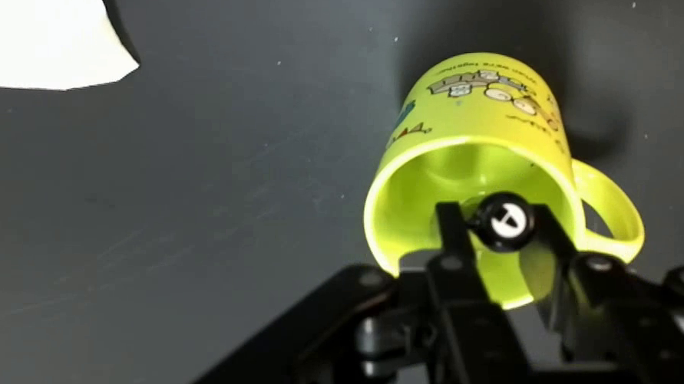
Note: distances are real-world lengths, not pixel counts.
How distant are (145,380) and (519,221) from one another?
0.439 m

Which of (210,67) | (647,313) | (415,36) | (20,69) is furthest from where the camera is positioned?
(20,69)

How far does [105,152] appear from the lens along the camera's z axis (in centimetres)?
37.2

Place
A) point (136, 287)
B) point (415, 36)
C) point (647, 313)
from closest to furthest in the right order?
point (647, 313) < point (415, 36) < point (136, 287)

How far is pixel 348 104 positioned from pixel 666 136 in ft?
0.559

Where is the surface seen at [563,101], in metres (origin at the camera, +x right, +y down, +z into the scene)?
(0.115, -0.047, 0.283)

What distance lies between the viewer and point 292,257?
1.273 feet

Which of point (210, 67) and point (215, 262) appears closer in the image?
point (210, 67)

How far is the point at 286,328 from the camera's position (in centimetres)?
10.5

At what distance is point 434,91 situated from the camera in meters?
0.241

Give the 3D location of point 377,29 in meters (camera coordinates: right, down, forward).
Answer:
(0.018, -0.083, 0.285)

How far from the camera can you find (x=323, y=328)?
0.343 feet

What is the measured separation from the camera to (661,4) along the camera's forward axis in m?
0.246

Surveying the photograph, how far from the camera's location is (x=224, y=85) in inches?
12.77

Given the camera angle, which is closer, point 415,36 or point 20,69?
point 415,36

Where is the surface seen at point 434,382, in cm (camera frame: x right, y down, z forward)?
(1.9, 3.8, 11.3)

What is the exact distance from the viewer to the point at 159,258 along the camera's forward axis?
41.6 centimetres

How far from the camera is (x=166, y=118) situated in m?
0.346

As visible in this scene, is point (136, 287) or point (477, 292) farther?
point (136, 287)

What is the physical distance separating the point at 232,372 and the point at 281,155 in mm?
253

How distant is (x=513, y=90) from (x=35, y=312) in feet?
1.402

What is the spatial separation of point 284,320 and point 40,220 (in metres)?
0.370

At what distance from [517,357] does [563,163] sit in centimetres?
12.9
